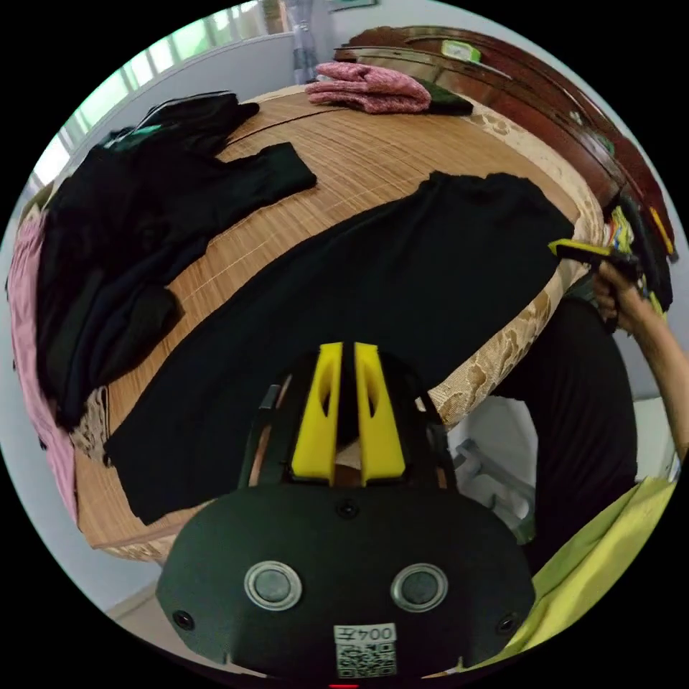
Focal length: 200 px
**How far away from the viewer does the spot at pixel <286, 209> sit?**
Roughly 32.2 cm.

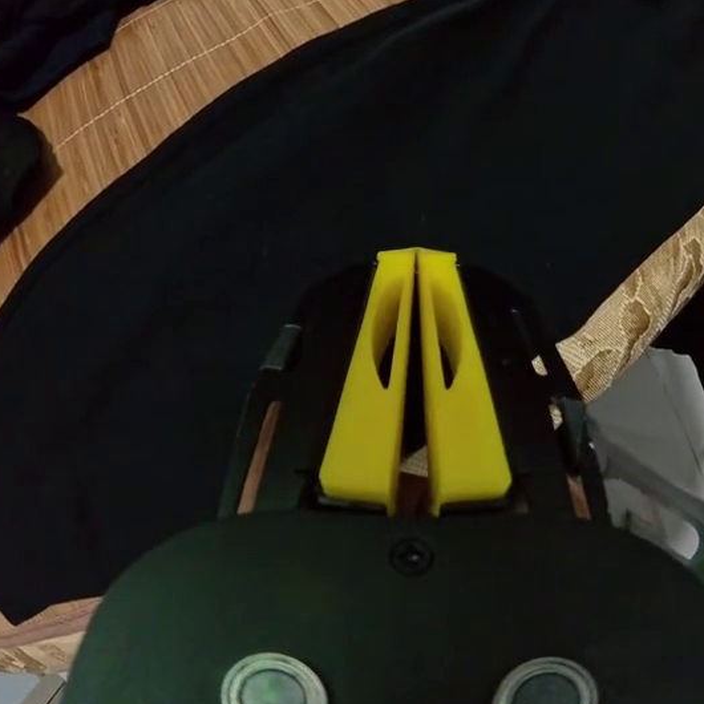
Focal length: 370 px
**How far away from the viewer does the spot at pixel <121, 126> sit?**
Roughly 22.2 cm.

